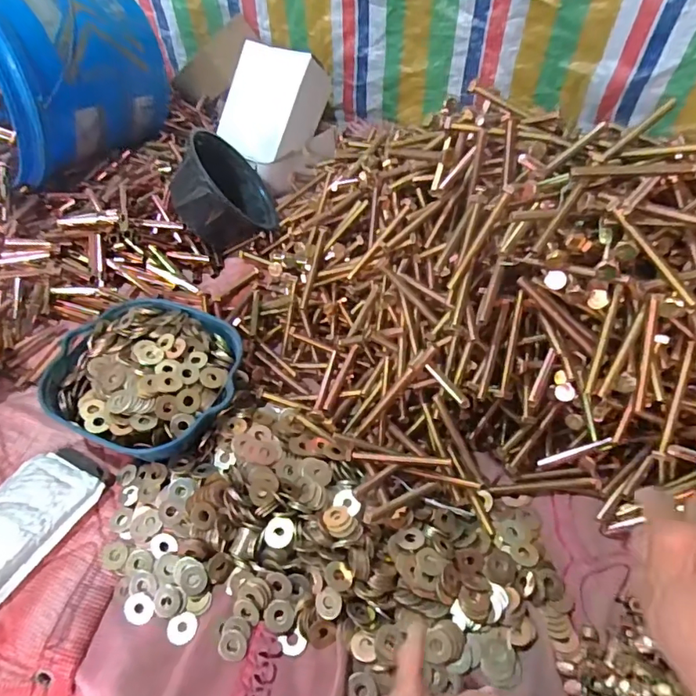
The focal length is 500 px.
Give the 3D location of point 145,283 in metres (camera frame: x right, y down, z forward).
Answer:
(-0.289, -0.091, 0.694)

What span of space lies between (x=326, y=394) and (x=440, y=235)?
0.692 ft

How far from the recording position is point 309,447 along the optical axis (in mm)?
510

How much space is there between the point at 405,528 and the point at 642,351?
0.837 ft

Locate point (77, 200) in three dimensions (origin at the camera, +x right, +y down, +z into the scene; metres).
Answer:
(-0.415, -0.223, 0.747)

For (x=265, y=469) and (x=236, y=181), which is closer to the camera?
(x=265, y=469)

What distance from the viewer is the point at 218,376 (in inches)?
20.23

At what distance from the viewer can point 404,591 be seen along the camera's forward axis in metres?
0.418

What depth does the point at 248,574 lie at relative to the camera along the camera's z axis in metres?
0.431

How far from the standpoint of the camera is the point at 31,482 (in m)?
0.473

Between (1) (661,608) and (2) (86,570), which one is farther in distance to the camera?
(2) (86,570)

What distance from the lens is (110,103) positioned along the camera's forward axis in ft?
2.466

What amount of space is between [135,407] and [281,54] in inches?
23.49

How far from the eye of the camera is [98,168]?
0.791m

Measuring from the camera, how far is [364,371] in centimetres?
59.7

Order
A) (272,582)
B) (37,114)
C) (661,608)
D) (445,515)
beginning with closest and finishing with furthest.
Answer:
(661,608), (272,582), (445,515), (37,114)

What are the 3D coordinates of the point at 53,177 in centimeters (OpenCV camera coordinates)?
(-44.3, -25.5, 73.4)

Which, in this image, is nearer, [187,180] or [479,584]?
[479,584]

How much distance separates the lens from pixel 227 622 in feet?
1.358

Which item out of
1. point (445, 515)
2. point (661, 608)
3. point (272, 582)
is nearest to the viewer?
point (661, 608)

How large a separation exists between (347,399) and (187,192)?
1.212ft

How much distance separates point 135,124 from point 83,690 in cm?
78.0

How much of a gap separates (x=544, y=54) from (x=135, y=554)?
94.1 centimetres
